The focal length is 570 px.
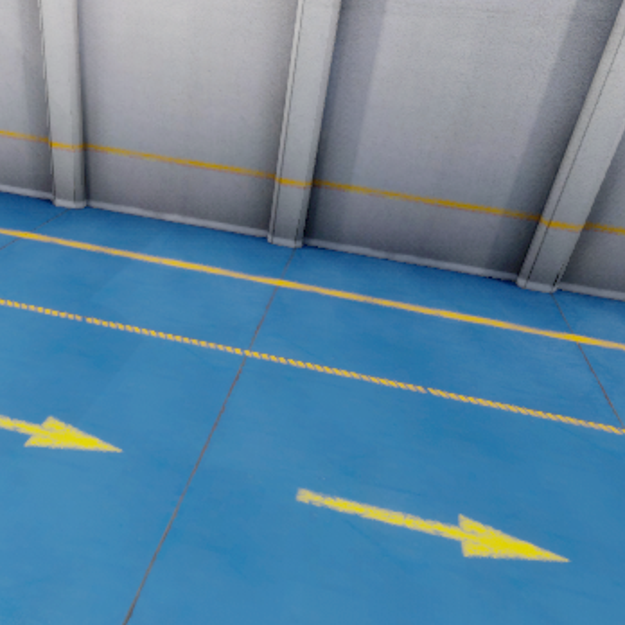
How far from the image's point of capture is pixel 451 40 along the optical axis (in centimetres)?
835

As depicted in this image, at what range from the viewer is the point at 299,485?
472 cm

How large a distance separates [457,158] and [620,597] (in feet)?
20.7

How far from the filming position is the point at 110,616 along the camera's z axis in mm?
3367

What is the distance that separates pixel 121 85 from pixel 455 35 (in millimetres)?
4942

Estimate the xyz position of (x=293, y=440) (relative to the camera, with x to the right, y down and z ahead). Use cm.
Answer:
(-20, 120, 523)

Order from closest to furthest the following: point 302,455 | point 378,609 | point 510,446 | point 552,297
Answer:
point 378,609
point 302,455
point 510,446
point 552,297

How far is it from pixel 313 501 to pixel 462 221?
19.7 ft

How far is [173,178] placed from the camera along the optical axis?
9.58m

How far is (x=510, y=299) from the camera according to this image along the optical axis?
9.02 m

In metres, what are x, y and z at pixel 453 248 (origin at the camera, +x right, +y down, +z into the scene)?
(2.15, -0.96, 9.56)

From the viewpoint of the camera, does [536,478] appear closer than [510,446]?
Yes

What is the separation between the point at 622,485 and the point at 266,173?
647 centimetres

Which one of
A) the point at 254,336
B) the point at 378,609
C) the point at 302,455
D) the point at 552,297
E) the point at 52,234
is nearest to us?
the point at 378,609

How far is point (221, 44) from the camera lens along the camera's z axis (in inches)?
340

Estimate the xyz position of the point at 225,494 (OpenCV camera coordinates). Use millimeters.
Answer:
(-714, 1478, 4476)

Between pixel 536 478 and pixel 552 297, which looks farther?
pixel 552 297

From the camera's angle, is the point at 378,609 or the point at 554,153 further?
the point at 554,153

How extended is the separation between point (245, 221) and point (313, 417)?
16.4 feet

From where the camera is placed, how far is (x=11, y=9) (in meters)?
8.72

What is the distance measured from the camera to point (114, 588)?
355 centimetres

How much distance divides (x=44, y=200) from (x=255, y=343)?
5.78 meters

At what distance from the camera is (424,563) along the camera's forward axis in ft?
14.0
